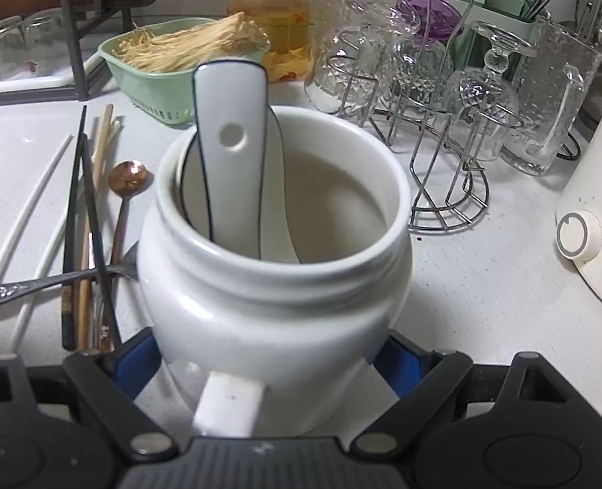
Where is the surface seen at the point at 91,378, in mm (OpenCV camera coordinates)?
(-43, 29, 68)

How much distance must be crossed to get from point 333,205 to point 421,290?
136mm

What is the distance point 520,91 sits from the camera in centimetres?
28.8

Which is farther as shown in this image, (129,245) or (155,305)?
(129,245)

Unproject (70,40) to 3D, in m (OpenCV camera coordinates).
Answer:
(-0.221, -0.201, 0.284)

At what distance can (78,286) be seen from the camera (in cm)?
19.4

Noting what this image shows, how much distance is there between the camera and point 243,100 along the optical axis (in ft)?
0.258

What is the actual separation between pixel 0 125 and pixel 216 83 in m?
0.387

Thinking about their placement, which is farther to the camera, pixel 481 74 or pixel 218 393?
pixel 481 74

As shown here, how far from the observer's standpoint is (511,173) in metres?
0.346

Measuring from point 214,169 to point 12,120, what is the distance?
38.0cm

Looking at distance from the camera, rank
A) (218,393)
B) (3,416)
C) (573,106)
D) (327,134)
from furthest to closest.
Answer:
1. (573,106)
2. (327,134)
3. (218,393)
4. (3,416)

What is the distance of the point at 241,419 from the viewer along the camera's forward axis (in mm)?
77

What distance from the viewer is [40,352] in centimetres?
16.7

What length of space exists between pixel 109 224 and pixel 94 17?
0.268m

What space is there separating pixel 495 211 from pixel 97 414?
0.321m

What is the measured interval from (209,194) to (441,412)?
0.070 m

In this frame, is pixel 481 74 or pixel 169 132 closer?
pixel 481 74

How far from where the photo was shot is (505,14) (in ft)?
0.991

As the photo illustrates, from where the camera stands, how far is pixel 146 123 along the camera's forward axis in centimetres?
31.6

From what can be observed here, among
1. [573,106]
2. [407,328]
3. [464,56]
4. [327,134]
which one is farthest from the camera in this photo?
[464,56]

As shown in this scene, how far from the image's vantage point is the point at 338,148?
0.363 feet

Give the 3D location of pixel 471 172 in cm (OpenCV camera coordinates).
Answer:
(15.2, -6.3, 31.2)
